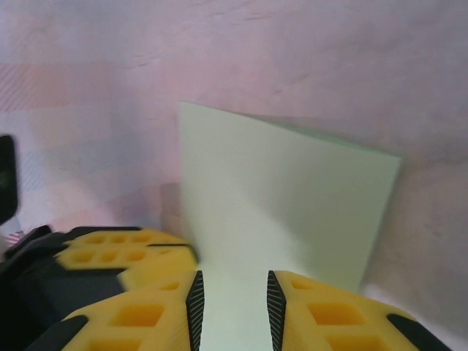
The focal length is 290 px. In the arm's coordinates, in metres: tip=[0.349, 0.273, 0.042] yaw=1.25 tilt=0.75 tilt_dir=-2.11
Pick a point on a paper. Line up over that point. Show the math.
Paper: at (278, 197)
Where the gripper would land: (283, 249)
Error right in the picture ≈ -0.003 m
Error up in the picture ≈ 0.021 m
Picture right, in the arm's axes = (cos(yaw), sin(yaw)) = (cos(1.25), sin(1.25)) = (0.315, 0.949)
Picture up, in the arm's axes = (-sin(yaw), cos(yaw)) = (-0.949, 0.315)
Move = error right · picture right + error up · picture up = -0.003 · (0.315, 0.949) + 0.021 · (-0.949, 0.315) = (-0.021, 0.004) m
New position = tip + move = (0.349, 0.273) + (-0.021, 0.004) = (0.328, 0.277) m
Distance to move = √((-0.021)² + 0.004²) = 0.021 m
Lined up before the move (within 0.02 m)? 0.021 ≥ 0.02, so no
